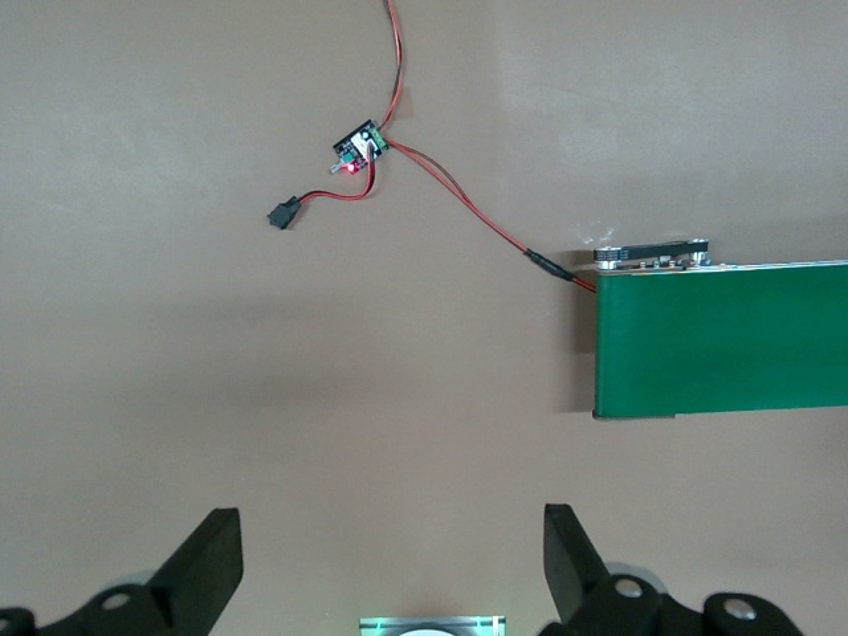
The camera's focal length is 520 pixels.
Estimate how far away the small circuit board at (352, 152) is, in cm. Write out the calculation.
Real size ~ 6.3 cm
Edge pixels: (330, 169), (379, 134)
Size in pixels = sqrt((379 - 330)**2 + (169 - 134)**2) = 60 px
Depth = focal length * real size / size in pixels = 520 * 6.3 / 60 = 54.6 cm
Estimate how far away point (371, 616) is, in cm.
68.5
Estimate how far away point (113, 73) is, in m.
0.53
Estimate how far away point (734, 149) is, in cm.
53.2
